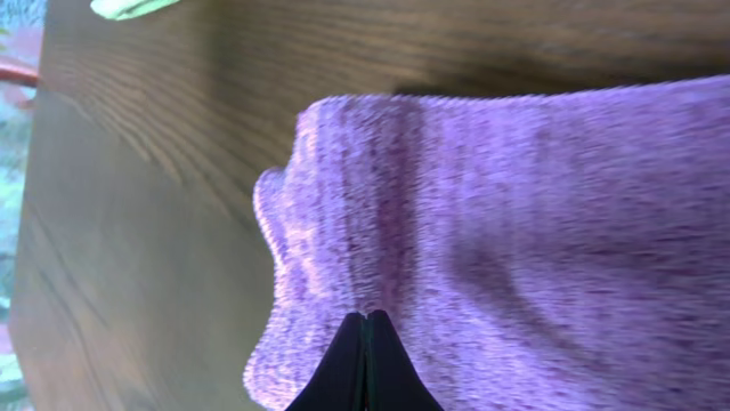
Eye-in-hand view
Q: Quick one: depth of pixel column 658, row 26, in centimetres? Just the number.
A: 11.2
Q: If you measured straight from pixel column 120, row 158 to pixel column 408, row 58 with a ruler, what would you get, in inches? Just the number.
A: 13.0
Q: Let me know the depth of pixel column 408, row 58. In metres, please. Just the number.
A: 0.166
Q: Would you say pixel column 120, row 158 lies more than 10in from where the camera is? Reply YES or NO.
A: YES.
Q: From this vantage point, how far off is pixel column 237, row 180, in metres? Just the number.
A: 0.242
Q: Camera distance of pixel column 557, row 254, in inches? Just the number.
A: 4.2
